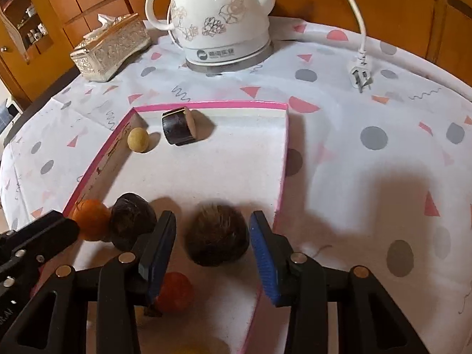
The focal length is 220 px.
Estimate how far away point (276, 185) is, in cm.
17.0
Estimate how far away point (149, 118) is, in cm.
25.5
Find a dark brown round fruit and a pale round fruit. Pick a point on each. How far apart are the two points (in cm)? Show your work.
Dark brown round fruit: pixel (217, 232), depth ≈ 10.9 cm
Pale round fruit: pixel (138, 139), depth ≈ 22.6 cm
Difference across the image ≈ 10.0 cm
Depth difference = 22.6 − 10.9 = 11.7 cm
Distance = √(difference across the image² + depth difference²) = √(10.0² + 11.7²) = 15.4 cm
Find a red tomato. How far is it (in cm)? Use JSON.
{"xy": [176, 293], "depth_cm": 11.5}
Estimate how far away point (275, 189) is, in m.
0.168
